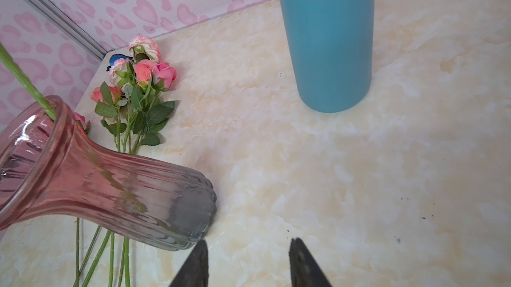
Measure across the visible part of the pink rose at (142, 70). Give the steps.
Actual size ≈ 4.9 cm
Edges: (137, 79), (150, 60)
Size in pixels = √((150 - 137)² + (79 - 60)²) = 23 px
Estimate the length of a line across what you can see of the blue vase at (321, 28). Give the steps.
Actual size ≈ 8.6 cm
Edges: (285, 28), (372, 28)
Size in pixels = 372 - 285 = 87 px
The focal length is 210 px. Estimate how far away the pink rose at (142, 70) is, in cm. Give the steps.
Distance from the camera = focal length × actual size / size in pixels = 210 × 4.9 / 23 = 44.7 cm
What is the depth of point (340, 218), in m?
0.240
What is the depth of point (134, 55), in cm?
50.5
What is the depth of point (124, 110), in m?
0.481
